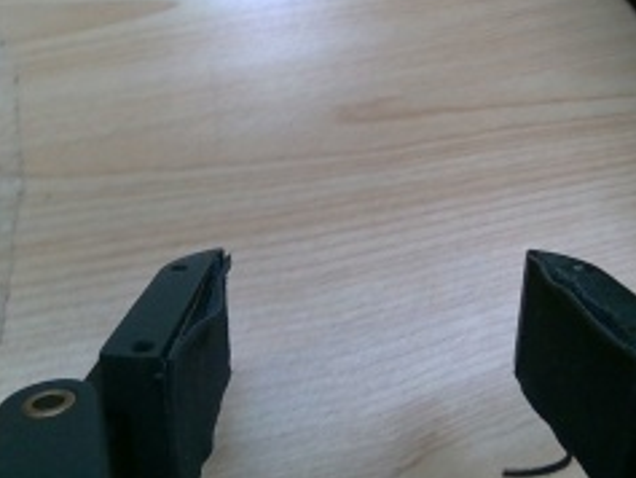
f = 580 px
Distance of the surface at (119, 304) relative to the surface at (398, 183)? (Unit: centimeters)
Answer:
7.8 centimeters
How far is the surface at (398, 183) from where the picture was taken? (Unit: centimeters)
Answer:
15.8 centimeters
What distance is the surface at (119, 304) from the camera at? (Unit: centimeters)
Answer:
13.4 centimeters
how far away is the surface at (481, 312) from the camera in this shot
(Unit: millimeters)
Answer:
142 millimeters
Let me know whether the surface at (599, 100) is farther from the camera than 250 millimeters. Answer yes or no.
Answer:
No
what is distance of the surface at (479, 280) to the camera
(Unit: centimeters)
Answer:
14.6 centimeters
